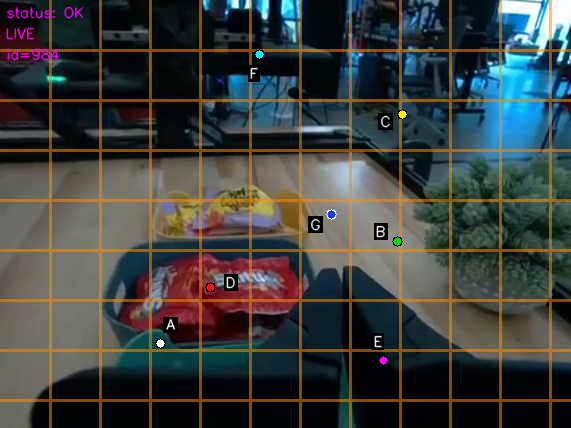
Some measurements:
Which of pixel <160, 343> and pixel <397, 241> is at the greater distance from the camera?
Pixel <397, 241>
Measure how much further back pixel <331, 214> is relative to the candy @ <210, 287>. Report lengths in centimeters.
25.1 centimeters
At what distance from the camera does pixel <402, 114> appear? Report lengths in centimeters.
440.7 centimeters
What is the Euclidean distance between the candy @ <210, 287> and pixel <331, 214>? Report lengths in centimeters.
28.2 centimeters
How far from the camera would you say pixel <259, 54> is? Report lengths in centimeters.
48.6 centimeters
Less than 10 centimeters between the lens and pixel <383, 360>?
Yes
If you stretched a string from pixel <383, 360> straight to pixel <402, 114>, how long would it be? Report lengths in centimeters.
468.1 centimeters
